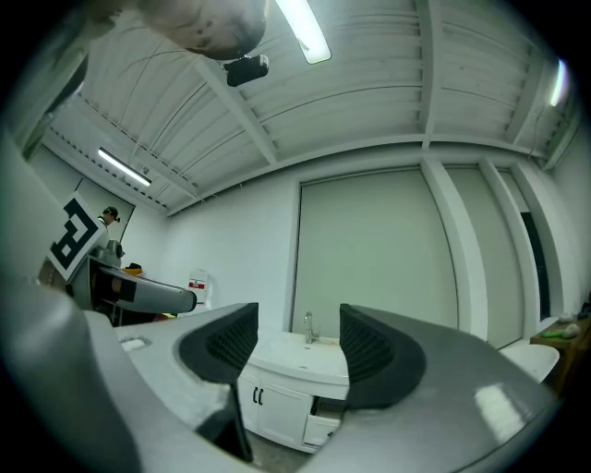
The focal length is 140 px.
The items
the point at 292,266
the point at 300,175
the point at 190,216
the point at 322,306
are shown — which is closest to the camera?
the point at 322,306

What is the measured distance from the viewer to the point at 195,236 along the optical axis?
2.129m

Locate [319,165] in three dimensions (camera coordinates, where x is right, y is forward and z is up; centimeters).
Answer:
(27.7, 157.1, 85.7)

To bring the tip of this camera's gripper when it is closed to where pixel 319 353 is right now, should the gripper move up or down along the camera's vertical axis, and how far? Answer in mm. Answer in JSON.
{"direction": "down", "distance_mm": 751}

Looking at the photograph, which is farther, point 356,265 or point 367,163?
point 367,163

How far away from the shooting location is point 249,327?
81mm

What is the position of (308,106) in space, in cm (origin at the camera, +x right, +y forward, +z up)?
(12.9, 110.5, 131.0)

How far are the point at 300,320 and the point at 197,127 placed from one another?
2449mm

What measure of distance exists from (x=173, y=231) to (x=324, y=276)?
353.1cm

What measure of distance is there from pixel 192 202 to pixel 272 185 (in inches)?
77.25

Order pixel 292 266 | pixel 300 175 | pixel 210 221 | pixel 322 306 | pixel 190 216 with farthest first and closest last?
pixel 190 216, pixel 210 221, pixel 300 175, pixel 292 266, pixel 322 306

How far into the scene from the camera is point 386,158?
4.169ft

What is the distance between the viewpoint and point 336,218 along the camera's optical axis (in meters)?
1.429

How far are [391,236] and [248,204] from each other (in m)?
1.716

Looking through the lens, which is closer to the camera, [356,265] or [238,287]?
[356,265]

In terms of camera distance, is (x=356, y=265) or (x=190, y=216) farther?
(x=190, y=216)

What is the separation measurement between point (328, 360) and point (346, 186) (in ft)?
5.475

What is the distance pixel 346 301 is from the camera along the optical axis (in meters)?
1.102

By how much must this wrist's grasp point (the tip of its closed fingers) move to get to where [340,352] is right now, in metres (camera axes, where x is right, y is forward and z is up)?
(0.301, 0.646, -0.716)

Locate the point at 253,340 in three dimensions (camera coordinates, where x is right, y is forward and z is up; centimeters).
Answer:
(-3.0, 8.3, -7.3)

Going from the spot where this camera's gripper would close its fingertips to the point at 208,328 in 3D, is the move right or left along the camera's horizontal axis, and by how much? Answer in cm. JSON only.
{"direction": "left", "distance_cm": 3.6}

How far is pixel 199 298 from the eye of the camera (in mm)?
1395

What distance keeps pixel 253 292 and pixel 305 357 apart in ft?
2.478

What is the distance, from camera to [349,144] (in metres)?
1.300

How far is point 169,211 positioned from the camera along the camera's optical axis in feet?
9.749

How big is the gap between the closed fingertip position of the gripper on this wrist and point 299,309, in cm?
127.9

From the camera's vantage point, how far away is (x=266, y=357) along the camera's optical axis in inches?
31.64
